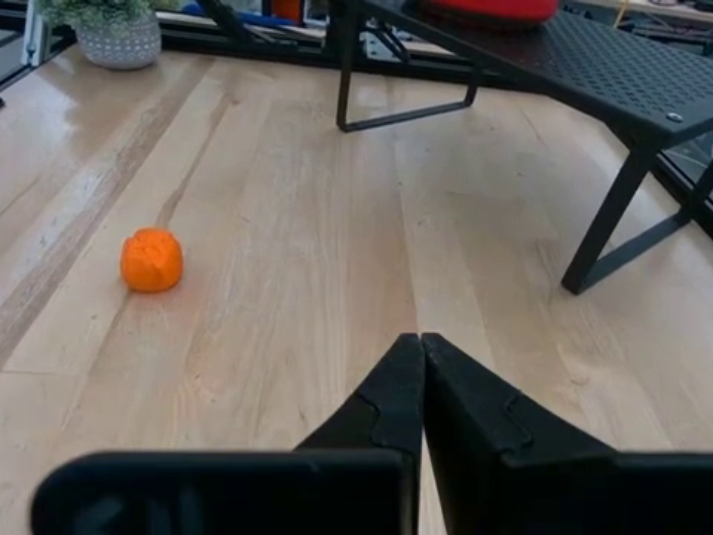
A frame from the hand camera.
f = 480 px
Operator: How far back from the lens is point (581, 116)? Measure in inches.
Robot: 25.7in
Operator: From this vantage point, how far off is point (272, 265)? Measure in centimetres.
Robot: 35.0cm
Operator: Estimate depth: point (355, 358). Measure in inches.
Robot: 11.5in
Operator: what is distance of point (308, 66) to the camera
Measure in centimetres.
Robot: 68.4cm
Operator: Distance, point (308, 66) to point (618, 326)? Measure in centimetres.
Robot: 54.0cm
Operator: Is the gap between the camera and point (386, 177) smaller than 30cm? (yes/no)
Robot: No
